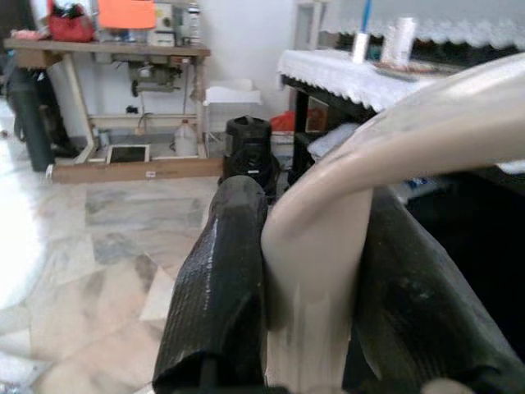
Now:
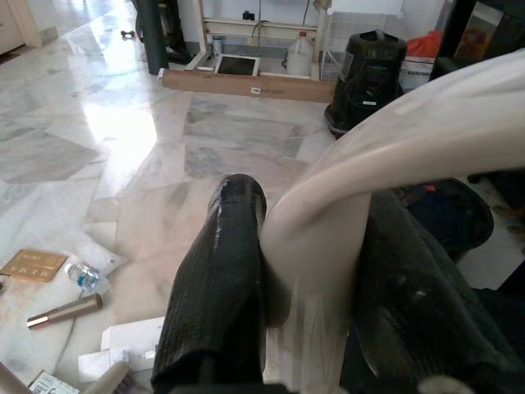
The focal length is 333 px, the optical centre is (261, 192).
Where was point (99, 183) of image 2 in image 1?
[1, 294]
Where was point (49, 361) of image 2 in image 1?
out of view
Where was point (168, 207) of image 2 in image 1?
[86, 298]
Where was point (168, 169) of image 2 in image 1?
[77, 262]
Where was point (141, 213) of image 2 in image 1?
[56, 311]
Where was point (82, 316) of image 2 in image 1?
out of view
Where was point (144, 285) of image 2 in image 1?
[76, 382]
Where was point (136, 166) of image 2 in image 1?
[40, 266]
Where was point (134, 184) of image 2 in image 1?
[41, 284]
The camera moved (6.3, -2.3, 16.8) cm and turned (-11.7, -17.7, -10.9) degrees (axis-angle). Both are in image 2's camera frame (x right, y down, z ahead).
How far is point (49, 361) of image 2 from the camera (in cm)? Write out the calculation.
Match in image 1: out of view, so can't triangulate
Depth ≈ 73.2 cm
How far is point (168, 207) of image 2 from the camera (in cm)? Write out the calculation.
Match in image 1: (86, 298)
Lens distortion: small
Without the rotation = (86, 298) rotated by (11.7, 17.7, 10.9) degrees = (197, 199)
Disparity in x = 197 - 168 = 29 px
Pixels from centre = 197 - 261 = -64 px
Depth = (focal length * move right - pixels from centre * move ahead) / disparity = (333 * 6.3 - (-64) * 16.8) / 29 = (2097.9 - (-1075.2)) / 29 = 3173.1 / 29 = 109.4 cm
